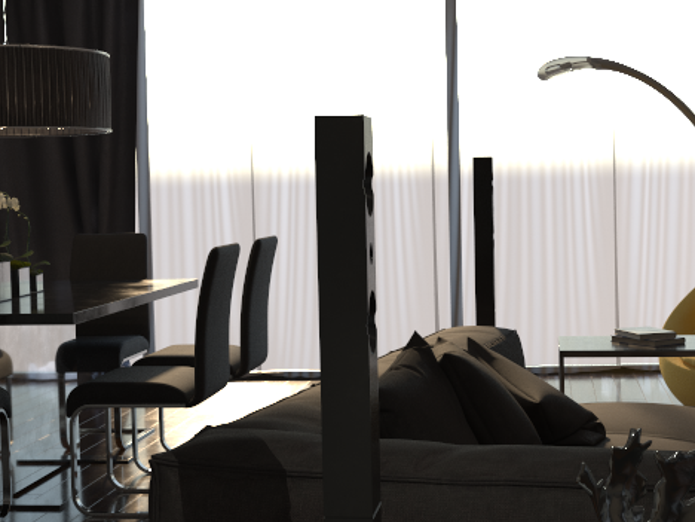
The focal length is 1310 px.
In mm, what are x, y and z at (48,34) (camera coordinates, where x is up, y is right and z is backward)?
(1332, -1760, -7779)

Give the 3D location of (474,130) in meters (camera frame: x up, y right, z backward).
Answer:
(0.79, 0.77, -7.88)

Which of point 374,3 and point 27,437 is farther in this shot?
point 374,3

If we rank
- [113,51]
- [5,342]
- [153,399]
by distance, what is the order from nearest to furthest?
[153,399] → [5,342] → [113,51]

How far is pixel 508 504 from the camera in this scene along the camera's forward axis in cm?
220

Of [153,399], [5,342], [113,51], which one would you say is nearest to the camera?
[153,399]

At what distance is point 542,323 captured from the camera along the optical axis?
25.8 ft

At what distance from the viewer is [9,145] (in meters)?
7.85

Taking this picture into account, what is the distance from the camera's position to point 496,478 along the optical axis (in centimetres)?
223

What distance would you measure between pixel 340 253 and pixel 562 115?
6136 millimetres

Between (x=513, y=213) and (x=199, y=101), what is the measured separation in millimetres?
2010

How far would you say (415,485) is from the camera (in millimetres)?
2261

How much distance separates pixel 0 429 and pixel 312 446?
265 centimetres

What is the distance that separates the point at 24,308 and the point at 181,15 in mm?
3631

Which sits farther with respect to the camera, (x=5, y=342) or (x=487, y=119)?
(x=487, y=119)

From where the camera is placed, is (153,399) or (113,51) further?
(113,51)

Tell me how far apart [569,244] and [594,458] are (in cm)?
573

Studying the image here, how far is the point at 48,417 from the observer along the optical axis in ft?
17.9

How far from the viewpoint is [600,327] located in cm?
790

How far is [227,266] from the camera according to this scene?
482cm

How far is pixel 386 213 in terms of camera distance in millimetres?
7909

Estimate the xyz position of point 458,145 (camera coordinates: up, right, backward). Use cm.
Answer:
(70, 67, -783)

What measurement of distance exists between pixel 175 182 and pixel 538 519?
6001 mm
